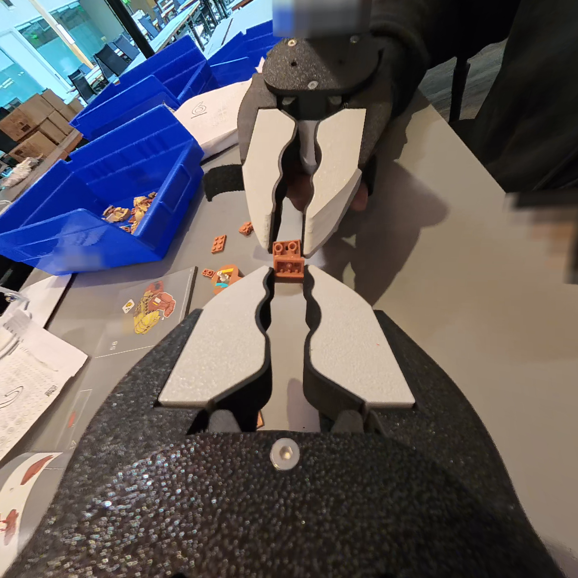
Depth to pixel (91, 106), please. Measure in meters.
I'd estimate 0.616 m.

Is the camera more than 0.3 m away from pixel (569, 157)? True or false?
False.

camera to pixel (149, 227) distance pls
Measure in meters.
Around 0.296 m.

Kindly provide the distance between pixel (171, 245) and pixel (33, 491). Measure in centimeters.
Somewhere around 26.7 cm.

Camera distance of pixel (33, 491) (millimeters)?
173 mm.

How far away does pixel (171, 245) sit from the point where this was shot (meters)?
The depth is 0.342 m.

